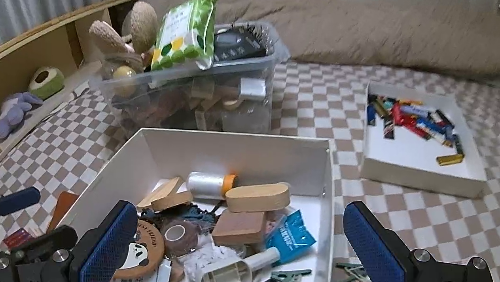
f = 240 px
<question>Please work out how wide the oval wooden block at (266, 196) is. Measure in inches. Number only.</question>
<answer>1.5</answer>
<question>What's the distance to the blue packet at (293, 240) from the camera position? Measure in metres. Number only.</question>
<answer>0.300</answer>
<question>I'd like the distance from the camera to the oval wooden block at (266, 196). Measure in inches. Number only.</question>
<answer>12.5</answer>
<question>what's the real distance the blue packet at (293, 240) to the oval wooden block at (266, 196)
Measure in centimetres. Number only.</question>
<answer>7.0</answer>
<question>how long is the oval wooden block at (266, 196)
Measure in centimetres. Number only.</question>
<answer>8.8</answer>
